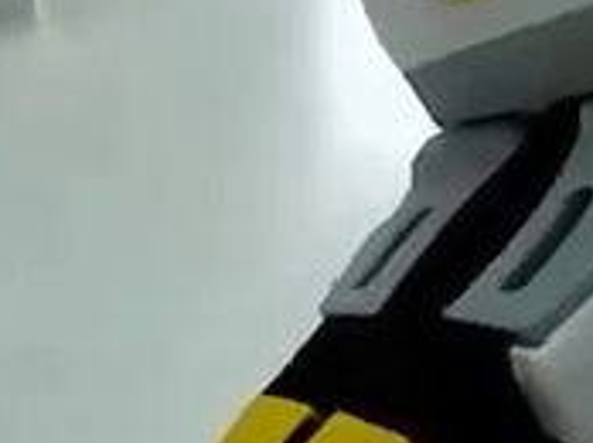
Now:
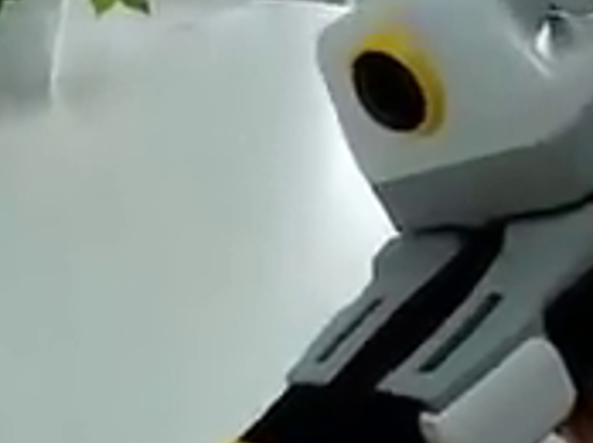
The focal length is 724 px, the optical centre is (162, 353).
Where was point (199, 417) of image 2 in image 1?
[230, 347]
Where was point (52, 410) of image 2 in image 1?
[51, 348]
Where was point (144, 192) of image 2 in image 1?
[144, 104]
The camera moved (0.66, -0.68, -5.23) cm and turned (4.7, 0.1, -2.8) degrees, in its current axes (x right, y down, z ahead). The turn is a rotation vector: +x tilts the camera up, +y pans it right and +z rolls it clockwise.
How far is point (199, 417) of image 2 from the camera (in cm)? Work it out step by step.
In image 1: (230, 347)
Lens distortion: small
Without the rotation = (230, 347) rotated by (-4.7, -0.1, 2.8) degrees = (228, 410)
Disparity in x = 228 − 199 = 29 px
Pixels from centre = 228 − 162 = 66 px
Depth = (focal length × move right − pixels from centre × move ahead) ÷ disparity = (724 × 0.66 − 66 × (-5.23)) ÷ 29 = (477.84 − (-345.18)) ÷ 29 = 823.02 ÷ 29 = 28.4 cm
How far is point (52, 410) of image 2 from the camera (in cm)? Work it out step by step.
In image 1: (51, 348)
Lens distortion: small
Without the rotation = (51, 348) rotated by (-4.7, -0.1, 2.8) degrees = (48, 402)
Disparity in y = 402 − 410 = -8 px, too small to triangulate
Depth by eye ≈ 29.4 cm
